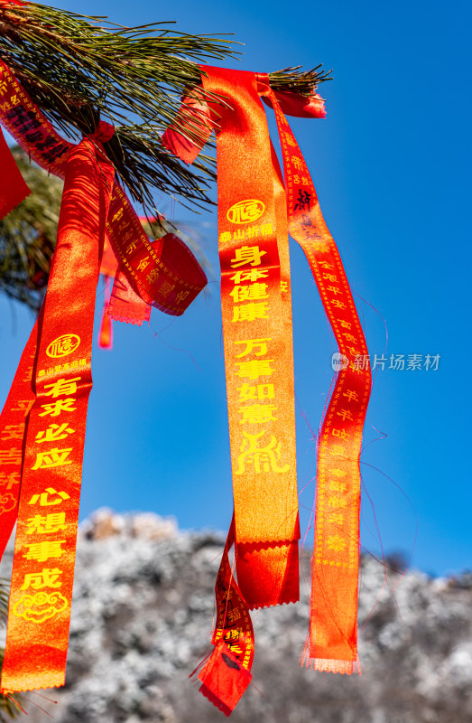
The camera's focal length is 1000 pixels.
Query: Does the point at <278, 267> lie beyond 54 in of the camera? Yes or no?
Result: no
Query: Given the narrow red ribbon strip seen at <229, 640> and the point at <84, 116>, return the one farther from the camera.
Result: point at <84, 116>
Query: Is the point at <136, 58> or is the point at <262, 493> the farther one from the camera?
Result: point at <136, 58>
